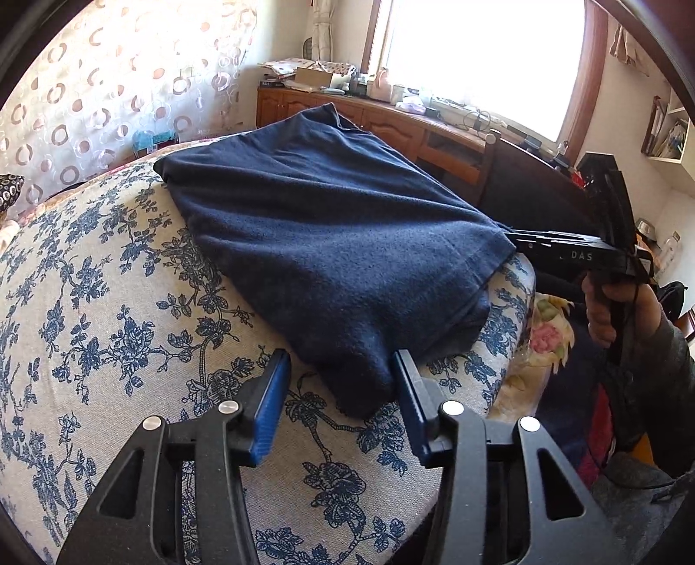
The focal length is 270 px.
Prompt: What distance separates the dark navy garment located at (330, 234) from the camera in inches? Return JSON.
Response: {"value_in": 6.1}

